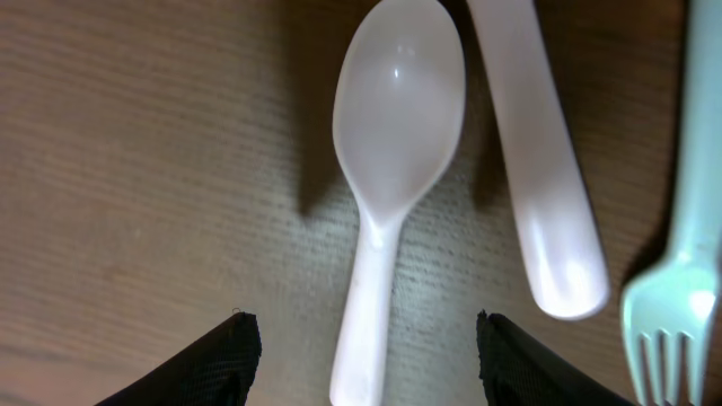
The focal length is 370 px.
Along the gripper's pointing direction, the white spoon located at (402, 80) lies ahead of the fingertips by 0.7 inches.
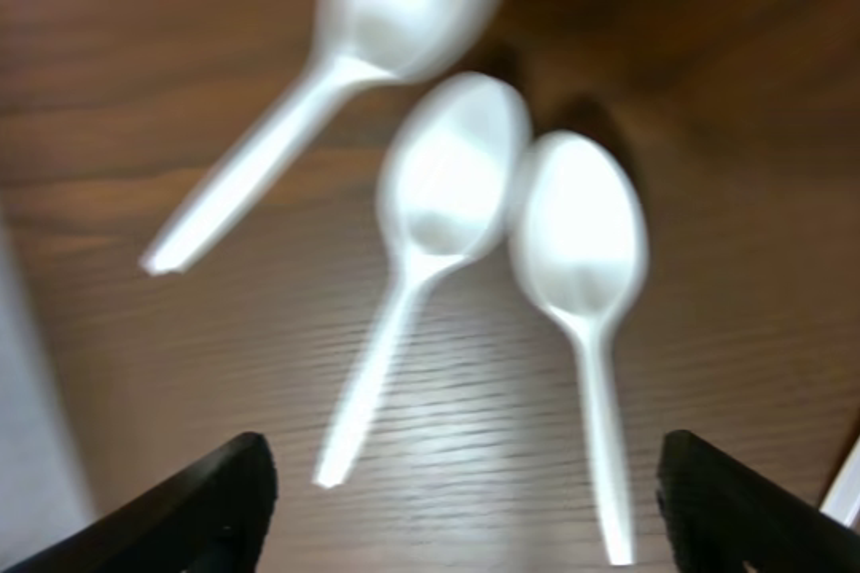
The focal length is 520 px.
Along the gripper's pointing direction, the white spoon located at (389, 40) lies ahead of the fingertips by 4.0 inches.
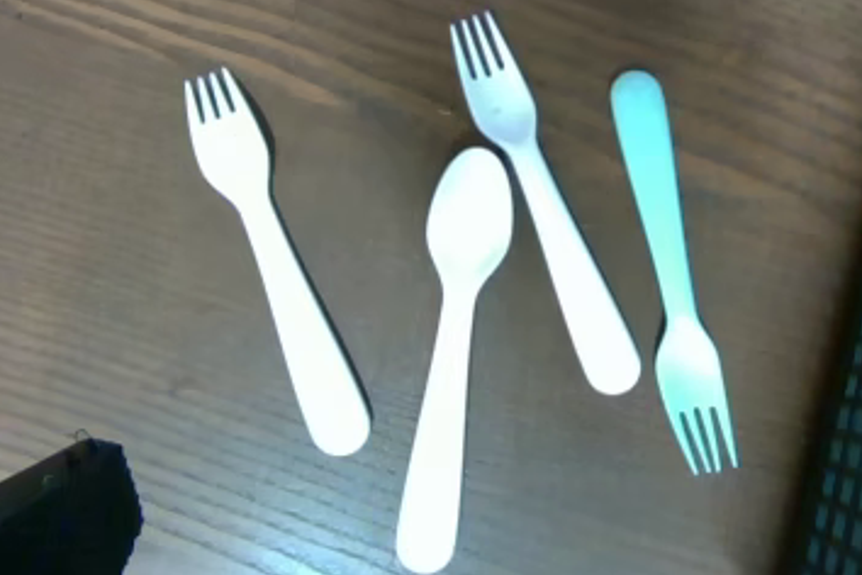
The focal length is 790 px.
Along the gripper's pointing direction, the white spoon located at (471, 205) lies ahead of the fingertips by 8.2 inches.
